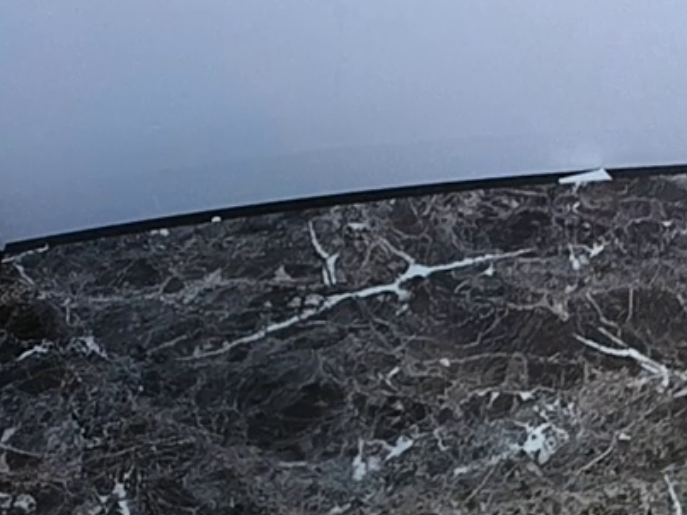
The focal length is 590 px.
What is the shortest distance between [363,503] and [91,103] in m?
0.360

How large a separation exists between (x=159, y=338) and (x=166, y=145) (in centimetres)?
16.6

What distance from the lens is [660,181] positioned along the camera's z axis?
1.771 ft

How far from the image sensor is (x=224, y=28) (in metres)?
0.409

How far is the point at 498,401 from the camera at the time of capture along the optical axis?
376mm

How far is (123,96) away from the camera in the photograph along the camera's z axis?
43.1cm

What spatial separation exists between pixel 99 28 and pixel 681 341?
19.79 inches

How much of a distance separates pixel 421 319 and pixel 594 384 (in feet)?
0.441

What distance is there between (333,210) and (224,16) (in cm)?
18.8

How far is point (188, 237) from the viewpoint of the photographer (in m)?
0.481

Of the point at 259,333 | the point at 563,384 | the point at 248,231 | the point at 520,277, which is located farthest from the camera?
the point at 248,231

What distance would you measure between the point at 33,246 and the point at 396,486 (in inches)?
15.35

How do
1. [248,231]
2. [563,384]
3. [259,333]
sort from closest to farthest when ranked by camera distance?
[563,384] < [259,333] < [248,231]

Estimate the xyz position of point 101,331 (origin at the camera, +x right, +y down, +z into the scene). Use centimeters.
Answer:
(-18.3, 5.5, 41.5)

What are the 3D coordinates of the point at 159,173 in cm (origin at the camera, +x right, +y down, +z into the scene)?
(-15.9, -7.5, 49.0)

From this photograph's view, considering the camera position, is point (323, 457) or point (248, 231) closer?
point (323, 457)

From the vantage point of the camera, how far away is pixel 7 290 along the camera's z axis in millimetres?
443

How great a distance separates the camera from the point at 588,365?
394mm

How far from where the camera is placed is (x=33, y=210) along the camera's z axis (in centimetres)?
48.9

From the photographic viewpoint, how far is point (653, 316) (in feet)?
1.391

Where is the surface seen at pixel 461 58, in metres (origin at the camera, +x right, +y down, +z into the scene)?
(0.099, -0.164, 0.462)

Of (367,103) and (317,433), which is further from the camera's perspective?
(367,103)

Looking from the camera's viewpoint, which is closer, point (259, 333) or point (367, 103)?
point (259, 333)
